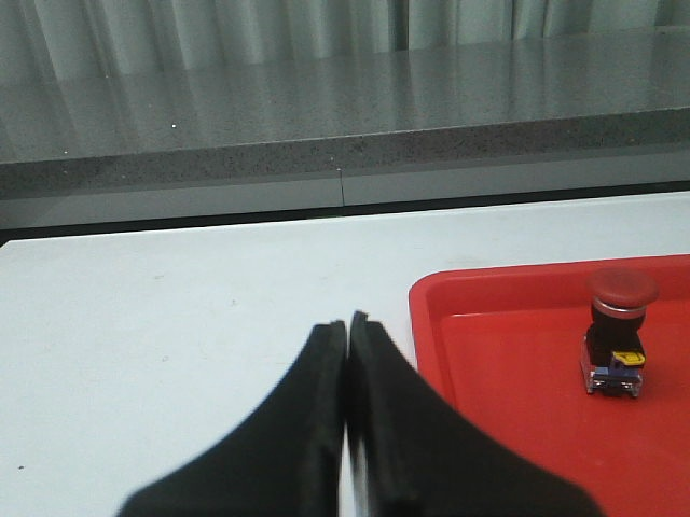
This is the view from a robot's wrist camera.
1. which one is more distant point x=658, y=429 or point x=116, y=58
point x=116, y=58
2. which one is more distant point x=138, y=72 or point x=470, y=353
point x=138, y=72
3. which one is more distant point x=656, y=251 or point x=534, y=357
point x=656, y=251
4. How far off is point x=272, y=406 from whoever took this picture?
81mm
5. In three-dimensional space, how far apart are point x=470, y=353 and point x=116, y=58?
1043mm
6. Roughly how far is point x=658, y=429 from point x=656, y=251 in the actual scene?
230mm
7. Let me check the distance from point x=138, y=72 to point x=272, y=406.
1215mm
